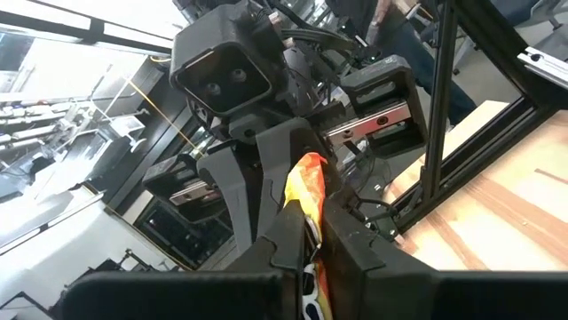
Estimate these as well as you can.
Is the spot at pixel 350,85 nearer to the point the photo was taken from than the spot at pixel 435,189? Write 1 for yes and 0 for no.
1
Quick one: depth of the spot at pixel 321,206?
0.095 m
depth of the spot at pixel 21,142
3.039 m
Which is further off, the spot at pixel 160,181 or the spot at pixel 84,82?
The spot at pixel 84,82
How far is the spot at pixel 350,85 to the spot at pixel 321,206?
0.079 m
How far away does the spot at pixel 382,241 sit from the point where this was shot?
0.071 m
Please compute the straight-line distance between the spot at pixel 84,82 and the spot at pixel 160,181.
3.944 m
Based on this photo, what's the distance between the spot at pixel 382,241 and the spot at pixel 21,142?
4.118 m
